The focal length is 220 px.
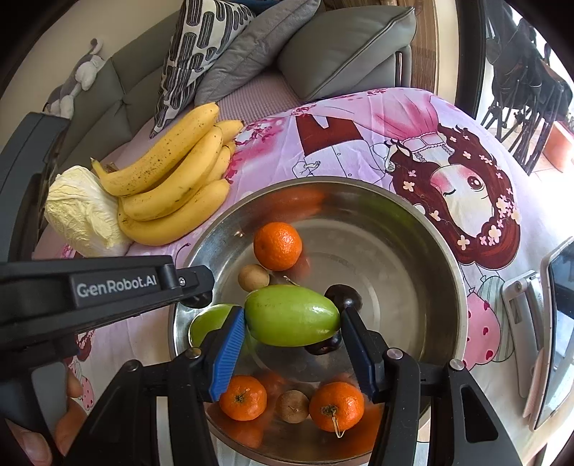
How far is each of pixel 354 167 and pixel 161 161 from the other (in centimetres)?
22.0

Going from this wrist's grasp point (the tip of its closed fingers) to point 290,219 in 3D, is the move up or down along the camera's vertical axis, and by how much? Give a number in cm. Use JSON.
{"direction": "up", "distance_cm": 6.9}

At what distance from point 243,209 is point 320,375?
159 millimetres

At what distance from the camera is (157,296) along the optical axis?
7.0 centimetres

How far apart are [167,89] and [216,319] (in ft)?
1.807

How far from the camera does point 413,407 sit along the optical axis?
0.146 feet

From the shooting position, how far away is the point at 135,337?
8.16 inches

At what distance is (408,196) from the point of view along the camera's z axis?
185 millimetres

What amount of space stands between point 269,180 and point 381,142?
14.9cm

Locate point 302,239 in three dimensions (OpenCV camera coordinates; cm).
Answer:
(1.1, -1.2, 20.3)

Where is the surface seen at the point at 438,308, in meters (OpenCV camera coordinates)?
(0.108, 0.041, 0.131)

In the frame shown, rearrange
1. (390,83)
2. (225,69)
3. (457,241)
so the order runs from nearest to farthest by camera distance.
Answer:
(457,241), (390,83), (225,69)

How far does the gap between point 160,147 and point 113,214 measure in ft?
0.409

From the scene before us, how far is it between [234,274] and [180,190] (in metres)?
0.117

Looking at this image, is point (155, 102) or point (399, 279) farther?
point (155, 102)

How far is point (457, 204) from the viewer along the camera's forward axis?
16.7cm

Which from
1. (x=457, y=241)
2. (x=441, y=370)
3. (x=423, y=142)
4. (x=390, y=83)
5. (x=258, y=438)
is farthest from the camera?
(x=390, y=83)

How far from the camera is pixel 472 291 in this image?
0.134m

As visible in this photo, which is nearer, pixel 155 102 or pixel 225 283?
pixel 225 283

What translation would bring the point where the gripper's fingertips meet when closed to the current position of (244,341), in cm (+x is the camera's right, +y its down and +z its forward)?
(-4.1, 4.0, 4.7)

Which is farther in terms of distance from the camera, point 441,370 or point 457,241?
point 457,241

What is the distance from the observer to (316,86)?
31.4cm

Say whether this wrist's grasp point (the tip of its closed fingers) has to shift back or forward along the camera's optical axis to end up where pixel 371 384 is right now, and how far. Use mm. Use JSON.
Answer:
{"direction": "back", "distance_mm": 65}

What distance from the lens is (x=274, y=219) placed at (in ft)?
0.689

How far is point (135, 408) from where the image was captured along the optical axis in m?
0.041

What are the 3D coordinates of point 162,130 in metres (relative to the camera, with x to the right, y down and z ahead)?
(-0.351, -0.335, 0.457)

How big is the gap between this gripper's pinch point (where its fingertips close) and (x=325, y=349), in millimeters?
39
